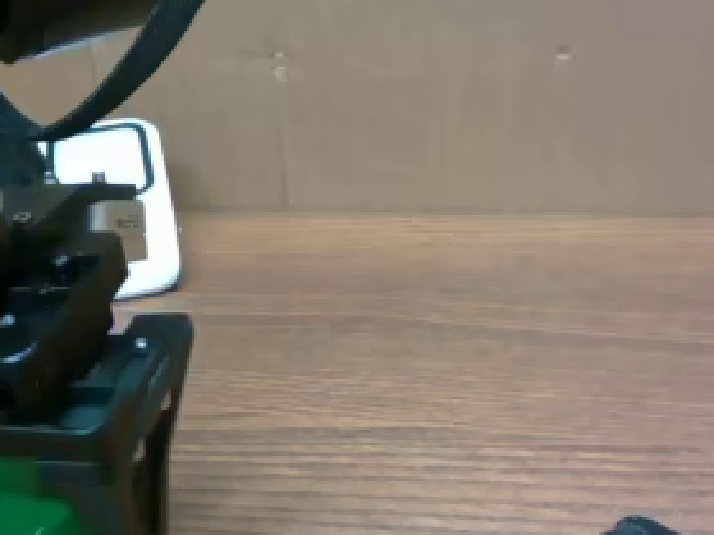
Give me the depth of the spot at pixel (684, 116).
58.5 cm.
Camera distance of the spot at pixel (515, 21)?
57.1 cm.
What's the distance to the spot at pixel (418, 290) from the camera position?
53.6 cm.
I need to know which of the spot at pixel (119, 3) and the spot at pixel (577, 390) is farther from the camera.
The spot at pixel (577, 390).
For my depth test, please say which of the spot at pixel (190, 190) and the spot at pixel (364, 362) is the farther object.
The spot at pixel (190, 190).
